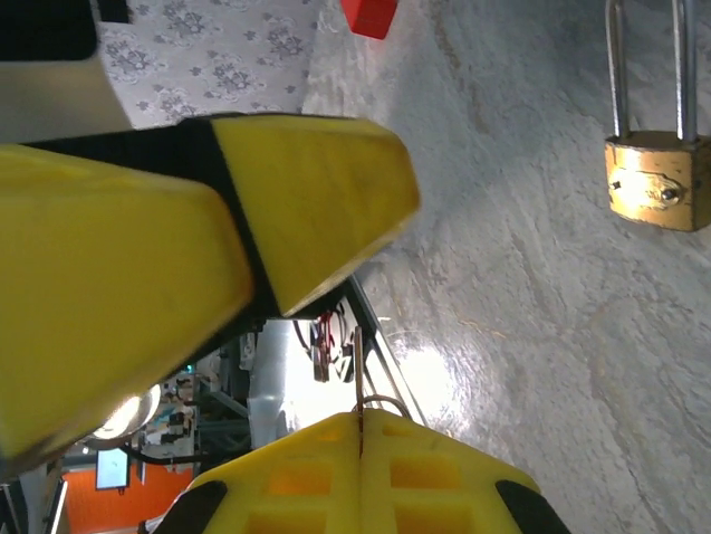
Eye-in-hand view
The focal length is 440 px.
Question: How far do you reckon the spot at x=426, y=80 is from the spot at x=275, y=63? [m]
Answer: 0.387 metres

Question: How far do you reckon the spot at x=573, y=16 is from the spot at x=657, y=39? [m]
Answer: 0.044 metres

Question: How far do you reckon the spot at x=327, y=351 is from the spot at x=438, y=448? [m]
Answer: 0.378 metres

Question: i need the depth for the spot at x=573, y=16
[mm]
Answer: 178 millimetres

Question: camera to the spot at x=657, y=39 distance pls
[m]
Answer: 0.145 metres

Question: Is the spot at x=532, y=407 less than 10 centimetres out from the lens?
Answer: no

